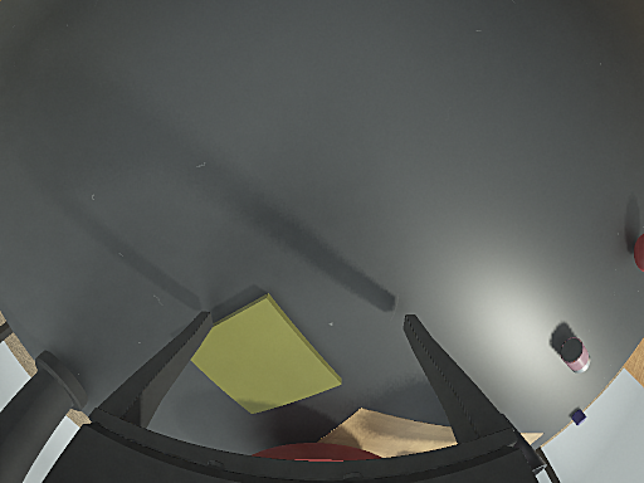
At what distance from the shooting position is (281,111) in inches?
4.14

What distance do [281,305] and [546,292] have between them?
0.187 metres

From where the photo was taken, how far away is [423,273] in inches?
5.09

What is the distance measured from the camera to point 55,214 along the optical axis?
11.7cm

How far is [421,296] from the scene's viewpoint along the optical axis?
0.134m

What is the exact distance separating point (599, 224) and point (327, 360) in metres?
0.238

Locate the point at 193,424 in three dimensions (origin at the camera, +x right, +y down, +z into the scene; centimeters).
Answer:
(-12.1, 17.2, 17.8)

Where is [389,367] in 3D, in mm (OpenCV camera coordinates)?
(44, 82, 150)

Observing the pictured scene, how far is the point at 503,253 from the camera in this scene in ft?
0.414

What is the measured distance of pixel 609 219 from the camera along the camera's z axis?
119 millimetres

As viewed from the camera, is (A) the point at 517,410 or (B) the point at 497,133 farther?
(A) the point at 517,410

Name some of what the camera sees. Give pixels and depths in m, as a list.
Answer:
- battery [575, 355]: 0.136 m
- tile [263, 359]: 0.140 m

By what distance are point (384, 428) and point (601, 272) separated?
0.244 metres

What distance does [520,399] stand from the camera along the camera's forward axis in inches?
6.96

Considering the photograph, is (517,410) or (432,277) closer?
(432,277)

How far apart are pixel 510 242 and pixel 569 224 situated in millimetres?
62

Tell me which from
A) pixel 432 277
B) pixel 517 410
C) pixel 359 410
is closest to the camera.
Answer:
pixel 432 277

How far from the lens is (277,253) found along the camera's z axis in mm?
125
